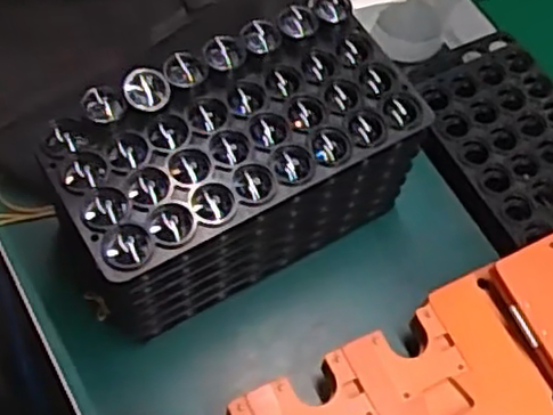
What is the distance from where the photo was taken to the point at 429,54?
56.3 centimetres

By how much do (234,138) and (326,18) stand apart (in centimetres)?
9.0

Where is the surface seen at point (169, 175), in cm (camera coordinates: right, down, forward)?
(-5.4, -1.6, 39.7)

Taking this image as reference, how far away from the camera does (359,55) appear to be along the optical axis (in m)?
0.444

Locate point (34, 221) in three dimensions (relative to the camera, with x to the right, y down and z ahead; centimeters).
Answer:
(-15.0, 0.9, 48.9)

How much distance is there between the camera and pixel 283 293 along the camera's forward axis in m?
0.493

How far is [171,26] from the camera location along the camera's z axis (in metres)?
0.542

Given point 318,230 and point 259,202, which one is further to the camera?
point 318,230

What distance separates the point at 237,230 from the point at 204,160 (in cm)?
4.1

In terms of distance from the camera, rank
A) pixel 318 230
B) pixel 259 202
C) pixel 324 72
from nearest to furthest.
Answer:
pixel 259 202 < pixel 324 72 < pixel 318 230

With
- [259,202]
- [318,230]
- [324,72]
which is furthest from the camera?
[318,230]

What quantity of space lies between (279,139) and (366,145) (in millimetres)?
47

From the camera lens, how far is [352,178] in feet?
1.423

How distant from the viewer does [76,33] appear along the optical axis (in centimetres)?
52.4

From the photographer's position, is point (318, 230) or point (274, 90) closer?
point (274, 90)

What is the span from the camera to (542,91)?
1.779 ft

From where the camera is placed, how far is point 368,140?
1.383 ft

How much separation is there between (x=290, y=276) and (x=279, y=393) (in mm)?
95

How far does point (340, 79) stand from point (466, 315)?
0.153 metres

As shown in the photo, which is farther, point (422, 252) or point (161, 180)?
point (422, 252)

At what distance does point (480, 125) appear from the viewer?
0.522m

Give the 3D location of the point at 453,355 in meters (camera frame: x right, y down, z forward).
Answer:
(0.100, 0.083, 0.436)

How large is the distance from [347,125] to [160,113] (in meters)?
0.100
